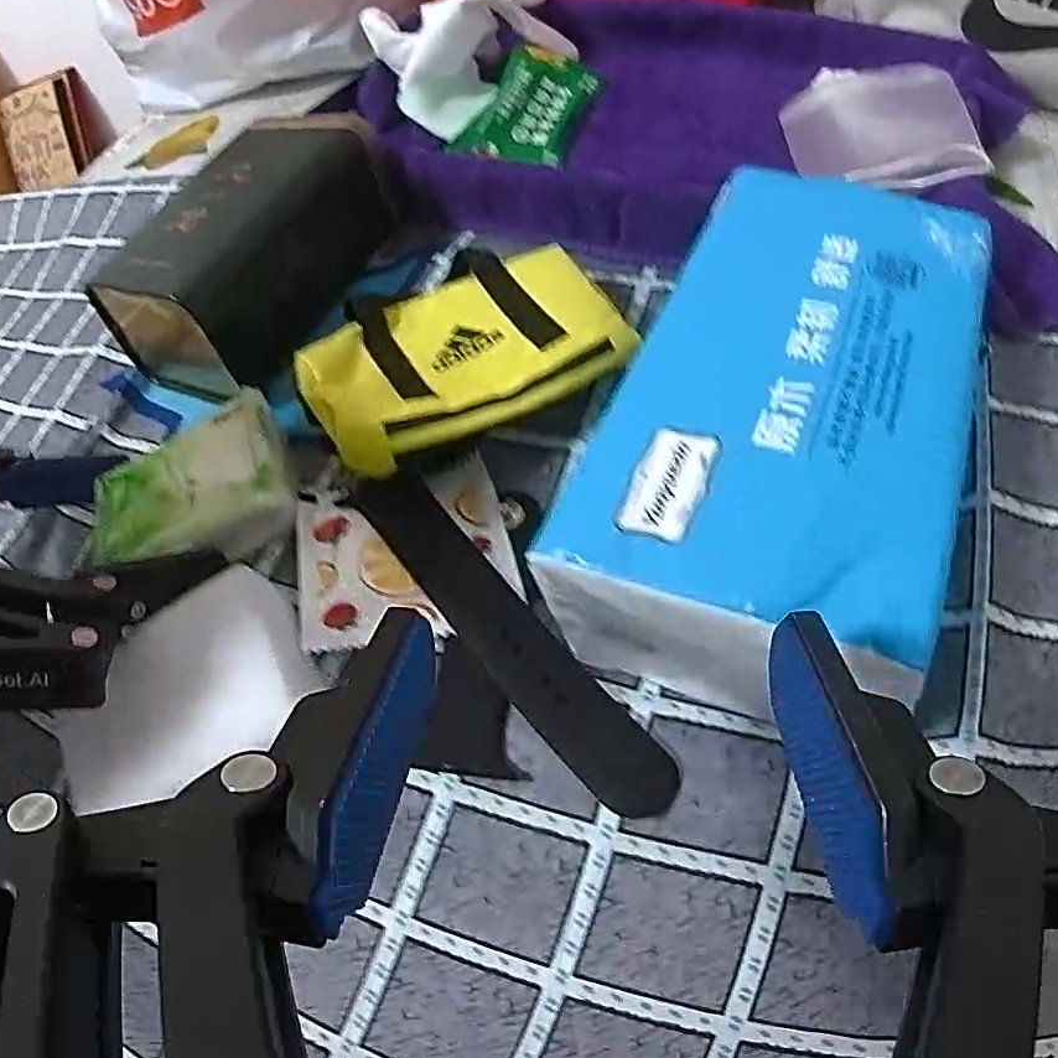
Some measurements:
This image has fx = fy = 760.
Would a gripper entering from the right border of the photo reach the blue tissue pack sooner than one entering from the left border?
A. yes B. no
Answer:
A
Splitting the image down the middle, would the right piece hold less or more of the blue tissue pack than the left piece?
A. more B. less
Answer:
A
